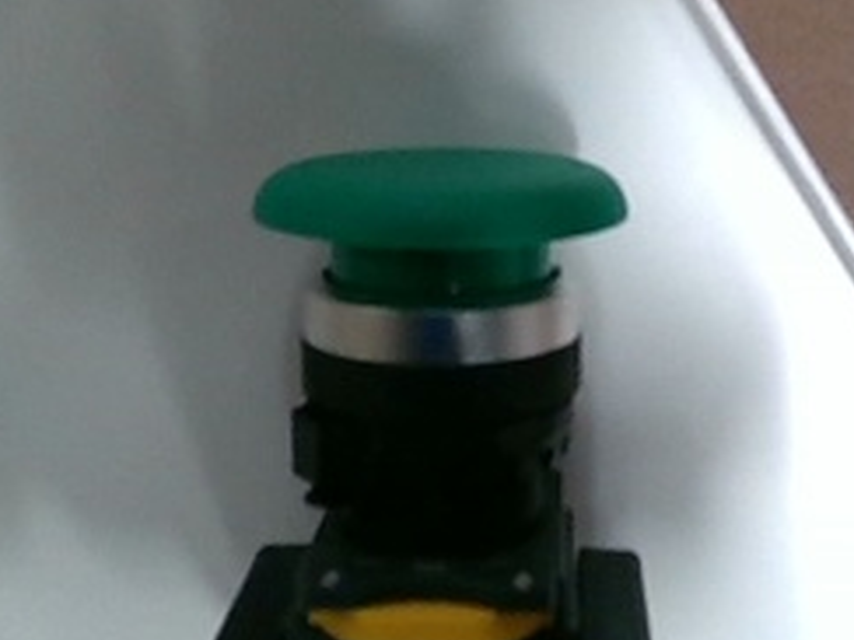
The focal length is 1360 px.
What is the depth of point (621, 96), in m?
0.158
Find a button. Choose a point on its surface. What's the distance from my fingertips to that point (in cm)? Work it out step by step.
Where the fingertips would meet: at (455, 634), depth ≈ 16.4 cm
Button: at (442, 215), depth ≈ 13.4 cm
Ahead = object depth - fingertip depth = 13.4 - 16.4 = -3.0 cm
Right of the fingertips ≈ 0.1 cm
Down from the fingertips ≈ -5.2 cm
Straight-line distance = √(ahead² + right² + down²) = √((-3.0)² + 0.1² + (-5.2)²) = 6.0 cm
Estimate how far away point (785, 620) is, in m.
0.167
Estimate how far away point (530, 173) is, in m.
0.145
